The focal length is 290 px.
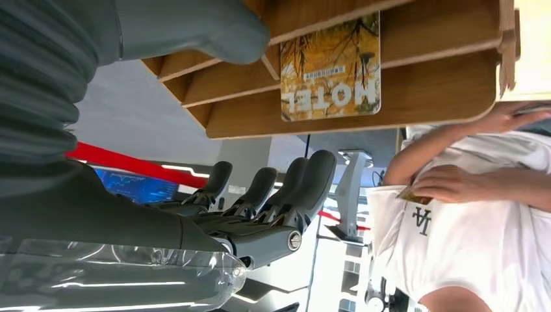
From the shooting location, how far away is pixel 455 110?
0.450 feet

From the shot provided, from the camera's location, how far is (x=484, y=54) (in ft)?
0.447

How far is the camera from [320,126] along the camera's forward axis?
18.1cm

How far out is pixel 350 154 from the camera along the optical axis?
2.326 meters

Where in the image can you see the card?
(329, 68)

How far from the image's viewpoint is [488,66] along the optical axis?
133 mm

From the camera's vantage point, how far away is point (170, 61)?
0.213 metres
